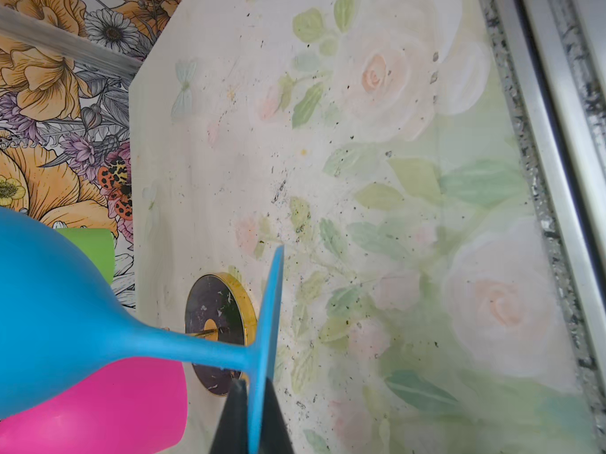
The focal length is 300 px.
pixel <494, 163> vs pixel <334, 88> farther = Pixel <334, 88>
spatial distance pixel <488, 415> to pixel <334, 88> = 0.282 m
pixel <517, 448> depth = 0.217 m
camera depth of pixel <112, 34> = 0.655 m
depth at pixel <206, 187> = 0.462 m
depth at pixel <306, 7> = 0.341 m
